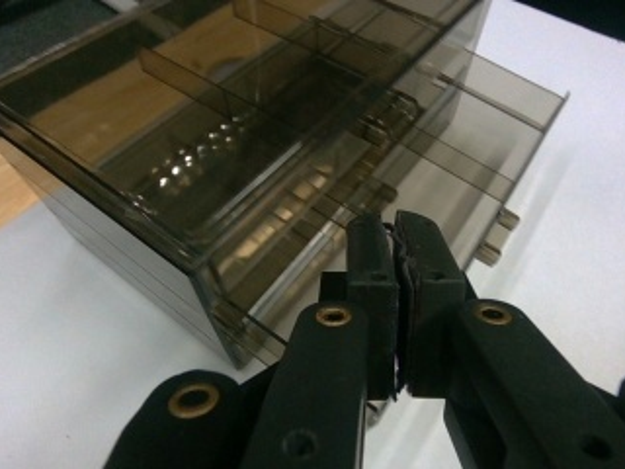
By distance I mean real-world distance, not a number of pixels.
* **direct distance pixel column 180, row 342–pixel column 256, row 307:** 0.065 metres
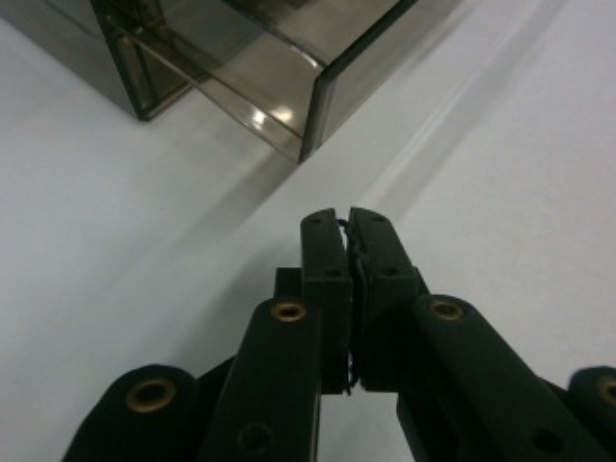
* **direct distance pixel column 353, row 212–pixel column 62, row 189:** 0.101 metres
